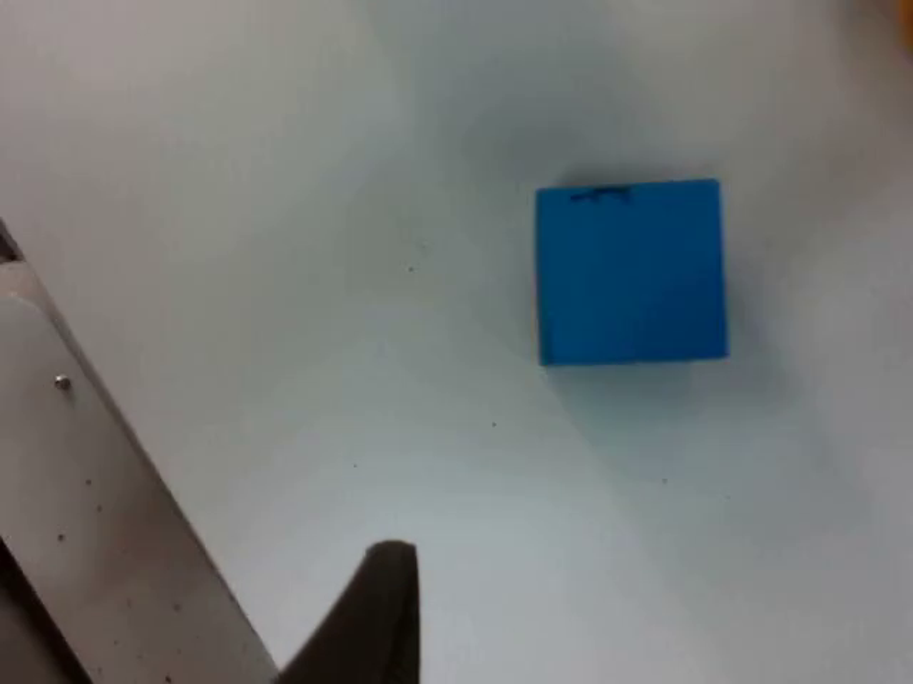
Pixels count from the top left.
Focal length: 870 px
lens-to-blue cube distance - 23.2 cm.
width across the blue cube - 4.8 cm.
